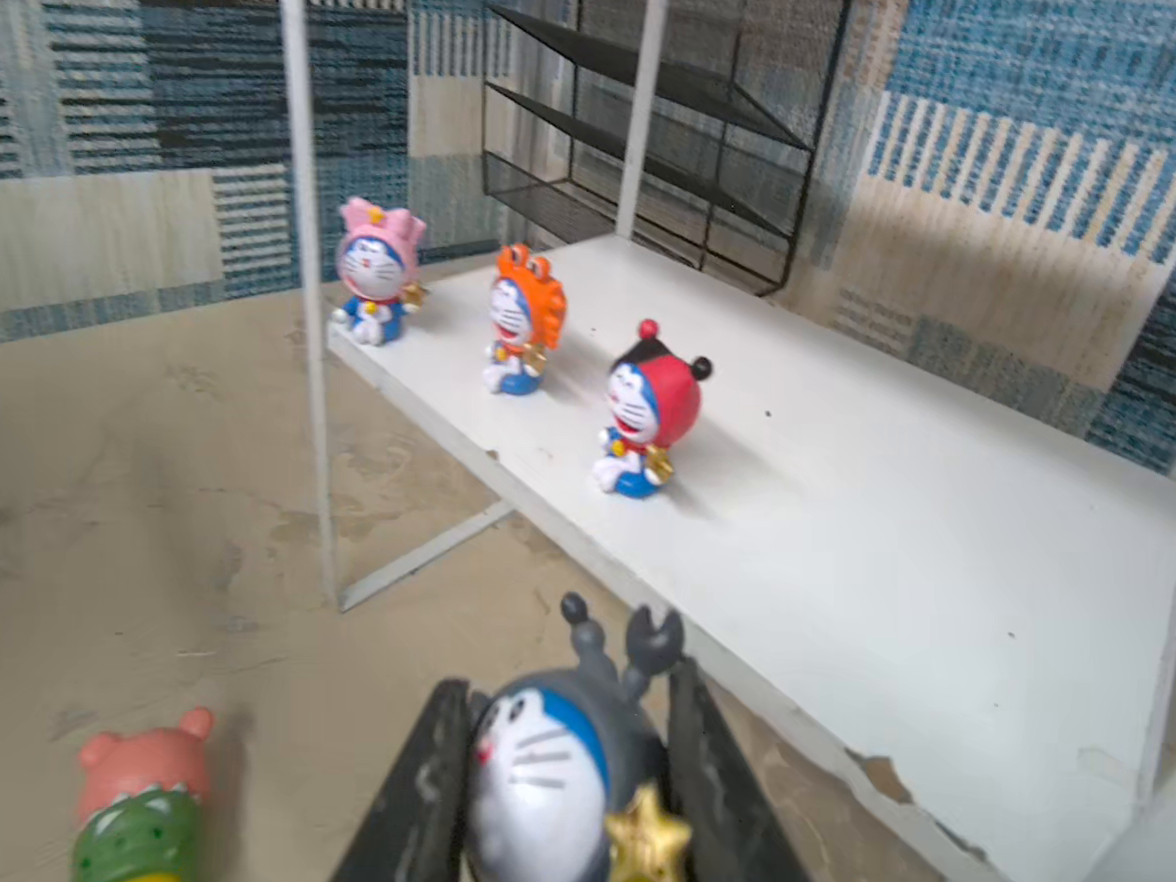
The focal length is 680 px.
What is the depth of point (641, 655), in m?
0.091
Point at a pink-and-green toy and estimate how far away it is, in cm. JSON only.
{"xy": [135, 853], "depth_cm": 22.7}
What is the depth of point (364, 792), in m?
0.287
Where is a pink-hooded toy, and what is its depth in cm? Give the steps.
Position in the image: (382, 233)
Endpoints: (374, 344), (384, 210)
Size in pixels = √((384 - 374)² + (344 - 210)²) = 134 px
True size ≈ 5.0 cm
Depth = focal length × true size / size in pixels = 680 × 5.0 / 134 = 25.4 cm
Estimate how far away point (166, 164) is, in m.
0.640
